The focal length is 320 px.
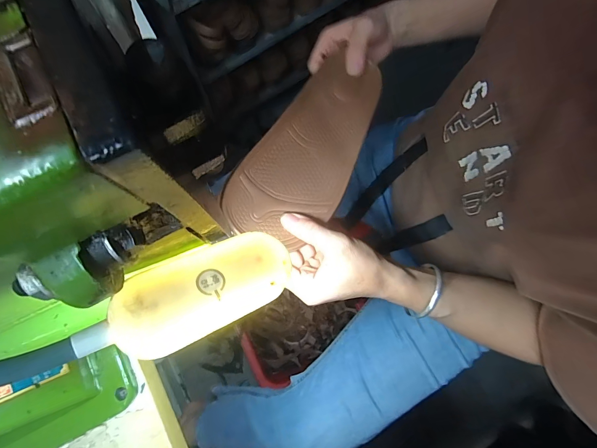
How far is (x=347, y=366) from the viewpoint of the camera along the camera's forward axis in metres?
0.494

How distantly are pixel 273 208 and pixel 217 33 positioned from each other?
2.286 feet

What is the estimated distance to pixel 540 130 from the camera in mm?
233

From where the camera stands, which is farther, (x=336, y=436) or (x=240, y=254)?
(x=336, y=436)

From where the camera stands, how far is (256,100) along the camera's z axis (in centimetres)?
114.8

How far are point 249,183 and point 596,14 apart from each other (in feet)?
0.827

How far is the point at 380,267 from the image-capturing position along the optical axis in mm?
292

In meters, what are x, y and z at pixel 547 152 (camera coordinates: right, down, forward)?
(0.168, -0.049, 0.230)

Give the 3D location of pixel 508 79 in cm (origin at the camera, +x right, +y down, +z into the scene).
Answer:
(15.6, -10.9, 24.8)

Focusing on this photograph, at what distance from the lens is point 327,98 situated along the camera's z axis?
34.0cm

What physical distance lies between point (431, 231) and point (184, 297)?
0.386 metres

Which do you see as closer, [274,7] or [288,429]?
[288,429]

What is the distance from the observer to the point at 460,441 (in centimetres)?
96.9

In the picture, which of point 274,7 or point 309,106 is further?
point 274,7

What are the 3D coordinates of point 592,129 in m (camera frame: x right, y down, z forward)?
(0.174, -0.057, 0.202)

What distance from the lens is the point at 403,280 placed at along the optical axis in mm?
305

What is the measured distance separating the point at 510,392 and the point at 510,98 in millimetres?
1109

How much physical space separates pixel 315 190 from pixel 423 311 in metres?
0.158

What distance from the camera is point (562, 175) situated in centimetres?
21.9

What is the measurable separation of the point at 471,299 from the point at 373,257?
0.411 ft

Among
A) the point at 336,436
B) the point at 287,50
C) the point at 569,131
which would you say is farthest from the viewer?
the point at 287,50

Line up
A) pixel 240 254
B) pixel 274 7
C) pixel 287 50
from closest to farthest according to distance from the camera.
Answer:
1. pixel 240 254
2. pixel 274 7
3. pixel 287 50

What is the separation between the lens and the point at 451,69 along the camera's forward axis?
48.2 cm
